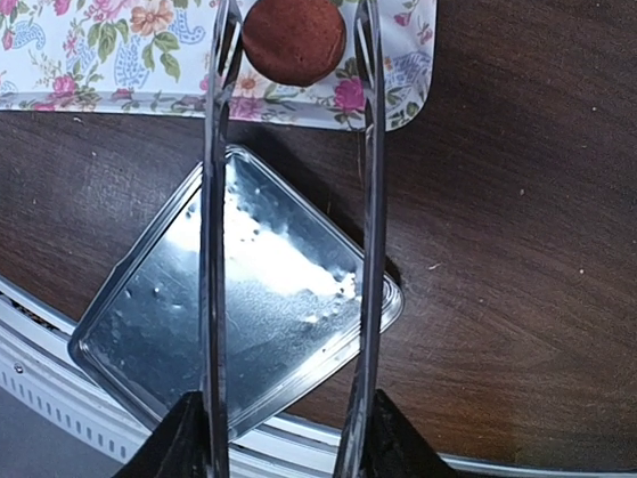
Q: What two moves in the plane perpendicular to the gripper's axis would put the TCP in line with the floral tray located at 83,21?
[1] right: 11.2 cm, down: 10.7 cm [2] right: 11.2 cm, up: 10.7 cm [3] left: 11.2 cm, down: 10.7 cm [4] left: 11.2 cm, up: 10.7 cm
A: 4
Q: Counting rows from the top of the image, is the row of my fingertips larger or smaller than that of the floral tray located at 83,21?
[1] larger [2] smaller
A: 1
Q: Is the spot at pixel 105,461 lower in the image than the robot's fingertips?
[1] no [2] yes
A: 2
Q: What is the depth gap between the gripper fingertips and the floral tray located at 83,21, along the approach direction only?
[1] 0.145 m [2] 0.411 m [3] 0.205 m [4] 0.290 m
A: 1
